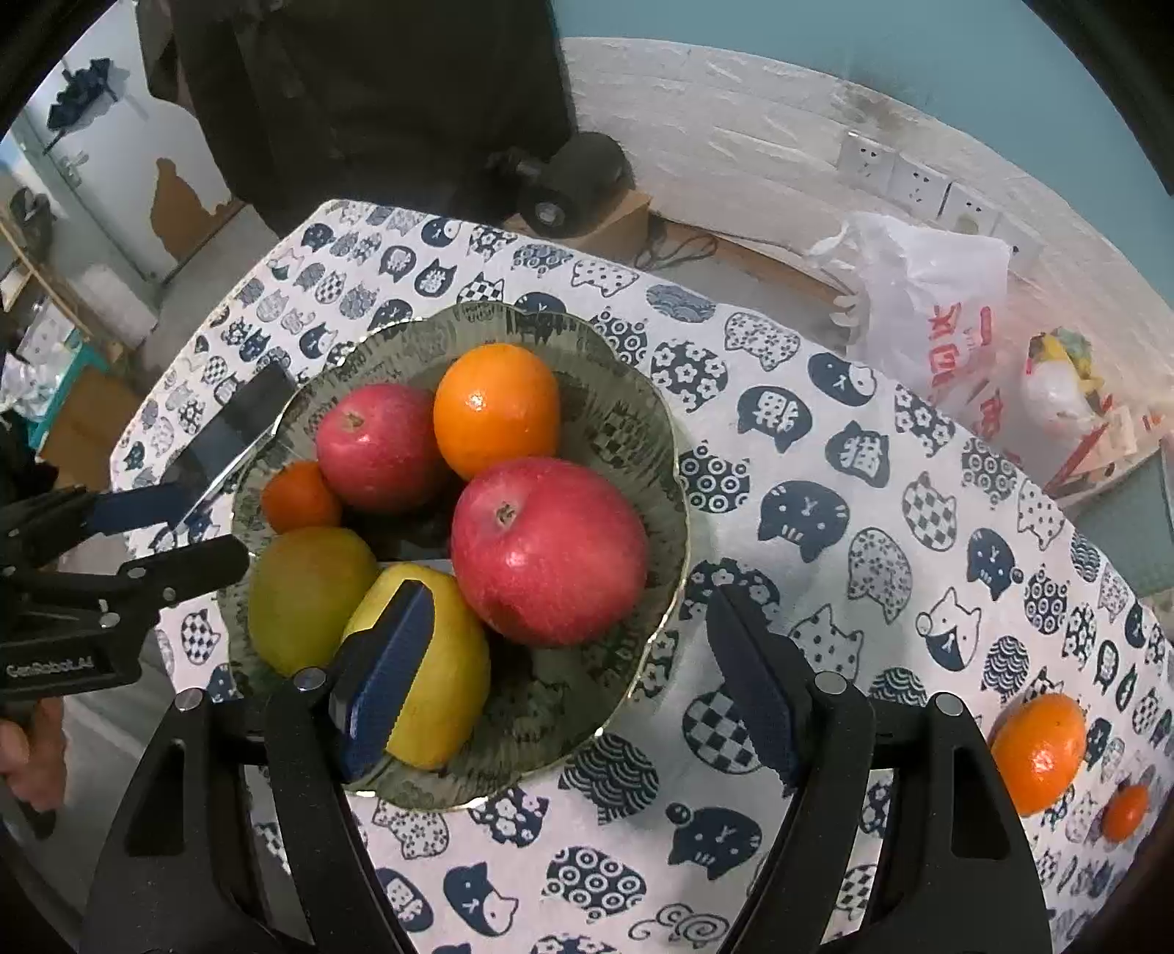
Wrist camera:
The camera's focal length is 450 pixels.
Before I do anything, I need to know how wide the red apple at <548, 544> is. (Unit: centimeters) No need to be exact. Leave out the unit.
7
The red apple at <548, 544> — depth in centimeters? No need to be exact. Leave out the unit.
14
